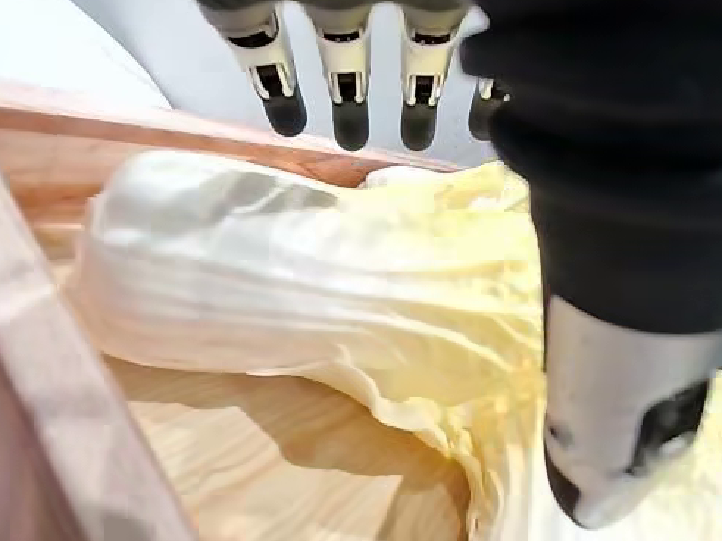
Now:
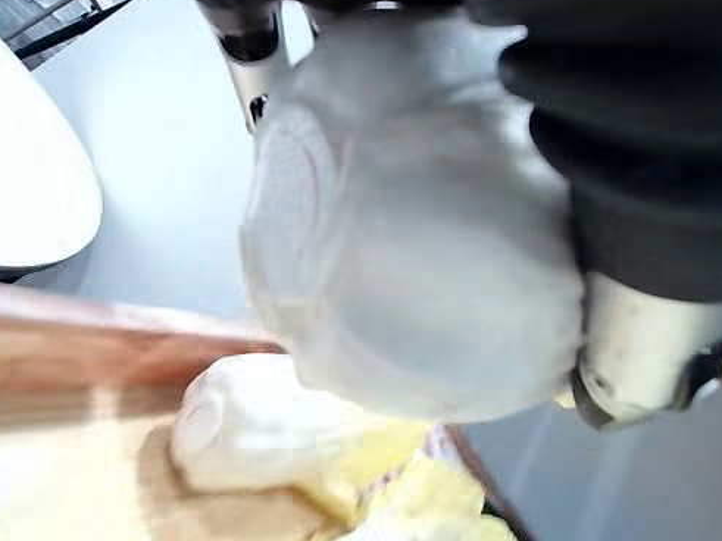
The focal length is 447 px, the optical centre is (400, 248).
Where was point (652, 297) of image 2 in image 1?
on the gripper
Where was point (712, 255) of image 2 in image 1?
on the gripper
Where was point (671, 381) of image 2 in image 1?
on the gripper
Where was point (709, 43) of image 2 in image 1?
on the gripper
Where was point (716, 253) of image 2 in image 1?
on the gripper
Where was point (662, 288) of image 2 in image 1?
on the gripper
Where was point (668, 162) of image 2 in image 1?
on the gripper
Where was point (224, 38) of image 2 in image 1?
on the gripper
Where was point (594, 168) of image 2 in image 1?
on the gripper
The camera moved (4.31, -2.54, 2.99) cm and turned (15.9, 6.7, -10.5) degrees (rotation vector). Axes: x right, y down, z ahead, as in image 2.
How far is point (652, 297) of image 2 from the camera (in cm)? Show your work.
Match in image 1: it moves with the camera, so can't triangulate
Depth ≈ 6.5 cm
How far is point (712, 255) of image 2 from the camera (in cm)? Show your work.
Match in image 1: it moves with the camera, so can't triangulate
Depth ≈ 5.6 cm
